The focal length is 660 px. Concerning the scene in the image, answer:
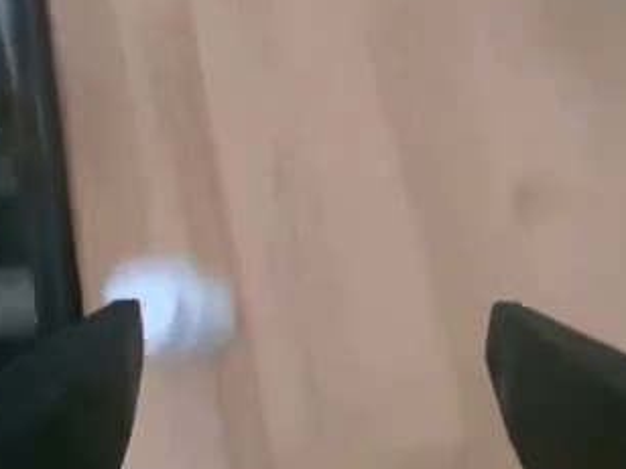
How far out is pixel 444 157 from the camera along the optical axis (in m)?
0.33

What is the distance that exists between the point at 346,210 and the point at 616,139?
128 mm

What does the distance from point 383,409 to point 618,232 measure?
0.436ft

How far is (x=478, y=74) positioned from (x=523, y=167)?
0.05m

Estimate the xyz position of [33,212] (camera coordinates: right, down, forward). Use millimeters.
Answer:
(-167, -13, 380)

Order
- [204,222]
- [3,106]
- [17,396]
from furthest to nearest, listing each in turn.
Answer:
[3,106]
[204,222]
[17,396]

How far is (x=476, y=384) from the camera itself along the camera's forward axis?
1.007 ft

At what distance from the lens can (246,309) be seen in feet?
1.11

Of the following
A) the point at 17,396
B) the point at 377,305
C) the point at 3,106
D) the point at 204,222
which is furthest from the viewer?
the point at 3,106

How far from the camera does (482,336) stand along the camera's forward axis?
31.0 cm

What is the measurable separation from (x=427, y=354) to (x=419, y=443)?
4.1 centimetres

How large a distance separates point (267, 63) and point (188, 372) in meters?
0.17

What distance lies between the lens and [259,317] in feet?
1.11

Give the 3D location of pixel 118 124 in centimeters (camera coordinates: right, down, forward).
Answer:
(-11.5, -6.5, 37.9)

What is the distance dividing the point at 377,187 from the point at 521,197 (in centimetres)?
6.8

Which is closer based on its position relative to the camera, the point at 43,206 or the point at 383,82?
the point at 383,82

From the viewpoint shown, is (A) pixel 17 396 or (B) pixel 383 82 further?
(B) pixel 383 82

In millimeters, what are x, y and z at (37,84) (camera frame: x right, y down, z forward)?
(-174, -95, 400)

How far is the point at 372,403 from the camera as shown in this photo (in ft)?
1.04

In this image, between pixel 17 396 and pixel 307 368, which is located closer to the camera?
pixel 17 396

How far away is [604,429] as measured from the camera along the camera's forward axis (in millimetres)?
84

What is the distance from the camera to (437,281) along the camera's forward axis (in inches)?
12.55

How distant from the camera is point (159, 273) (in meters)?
0.35
